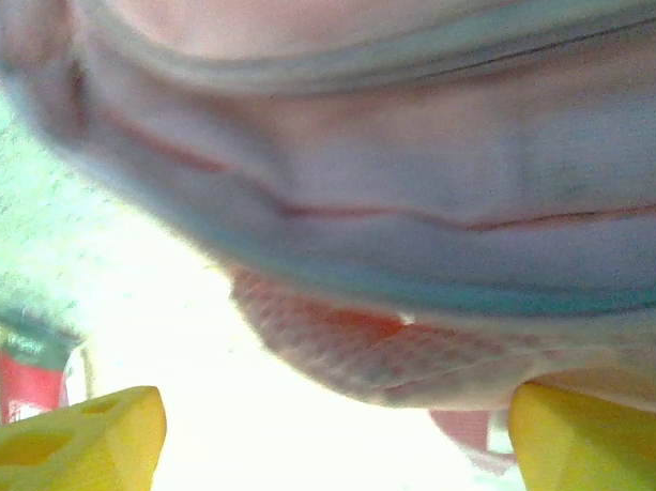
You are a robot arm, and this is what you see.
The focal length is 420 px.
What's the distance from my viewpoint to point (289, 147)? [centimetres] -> 14.5
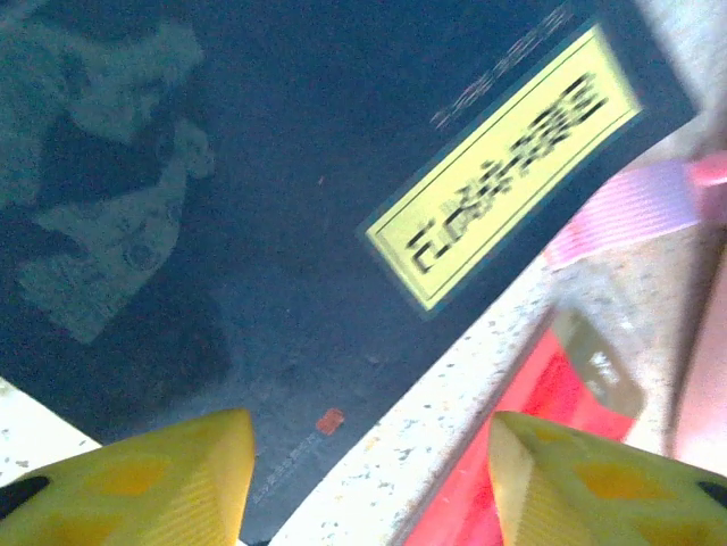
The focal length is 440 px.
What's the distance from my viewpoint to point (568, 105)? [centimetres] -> 13.1
